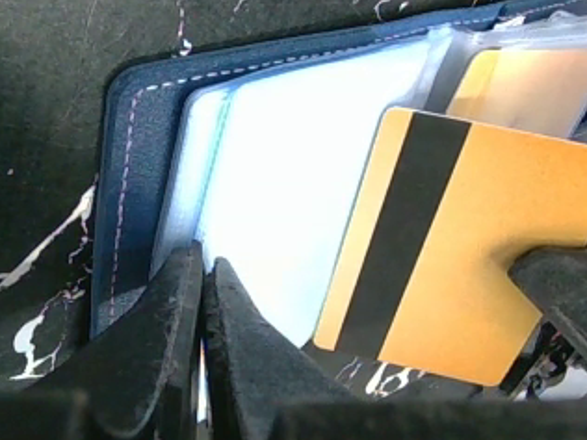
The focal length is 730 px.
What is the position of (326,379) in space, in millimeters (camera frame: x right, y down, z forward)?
(3, 18, 85)

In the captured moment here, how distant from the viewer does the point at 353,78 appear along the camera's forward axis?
0.146m

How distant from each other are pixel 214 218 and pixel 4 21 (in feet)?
0.200

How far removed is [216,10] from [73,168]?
0.036m

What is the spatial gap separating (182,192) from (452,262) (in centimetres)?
8.2

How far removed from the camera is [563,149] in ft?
0.553

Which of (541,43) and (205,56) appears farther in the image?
(541,43)

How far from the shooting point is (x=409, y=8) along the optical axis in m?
0.156

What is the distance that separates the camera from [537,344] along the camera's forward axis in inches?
19.01

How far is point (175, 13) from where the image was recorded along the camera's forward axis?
0.372ft

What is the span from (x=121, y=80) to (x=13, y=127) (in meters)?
0.019

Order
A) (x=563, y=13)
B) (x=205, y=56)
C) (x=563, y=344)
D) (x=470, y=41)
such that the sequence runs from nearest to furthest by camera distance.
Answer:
(x=205, y=56), (x=470, y=41), (x=563, y=13), (x=563, y=344)

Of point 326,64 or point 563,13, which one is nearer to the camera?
point 326,64

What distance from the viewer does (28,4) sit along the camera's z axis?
95 mm

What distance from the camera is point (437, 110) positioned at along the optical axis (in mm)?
172

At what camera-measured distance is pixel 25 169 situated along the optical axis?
113 mm

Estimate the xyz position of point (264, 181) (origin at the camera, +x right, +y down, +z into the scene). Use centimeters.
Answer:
(-0.6, -0.8, 14.7)

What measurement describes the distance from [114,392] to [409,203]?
11.3 centimetres

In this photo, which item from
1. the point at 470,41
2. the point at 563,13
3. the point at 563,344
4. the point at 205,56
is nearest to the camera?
the point at 205,56

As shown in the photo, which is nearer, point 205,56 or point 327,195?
point 205,56

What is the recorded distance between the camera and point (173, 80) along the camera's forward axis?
120mm

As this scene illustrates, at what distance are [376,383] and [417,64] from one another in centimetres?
18.3

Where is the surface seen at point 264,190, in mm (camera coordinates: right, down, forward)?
(-6, -6, 149)
